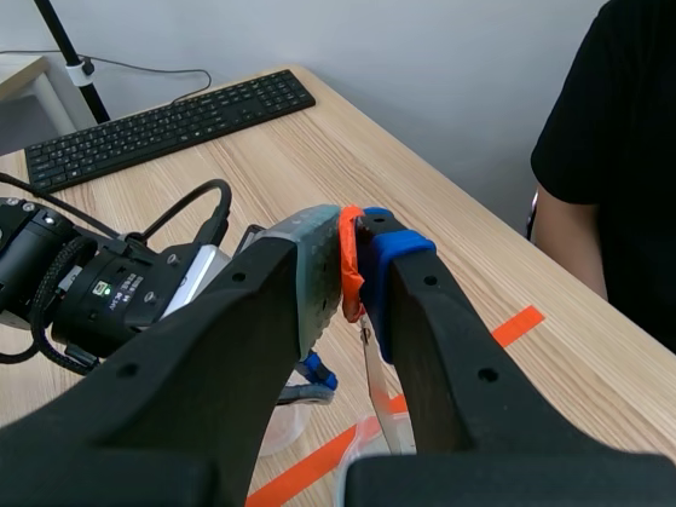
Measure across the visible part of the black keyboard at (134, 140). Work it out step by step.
Real size ≈ 41.3 cm
Endpoints: (28, 173), (303, 88)
Apparent size = √((303 - 28)² + (173 - 88)²) = 288 px
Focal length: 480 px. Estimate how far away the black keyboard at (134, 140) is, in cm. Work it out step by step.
Depth = focal length · real size / apparent size = 480 · 41.3 / 288 = 68.8 cm
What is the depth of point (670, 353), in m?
0.434
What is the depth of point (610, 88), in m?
0.519
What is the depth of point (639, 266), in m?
0.588
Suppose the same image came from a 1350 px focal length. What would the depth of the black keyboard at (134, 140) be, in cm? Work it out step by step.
Depth = focal length · real size / apparent size = 1350 · 41.3 / 288 = 193.6 cm
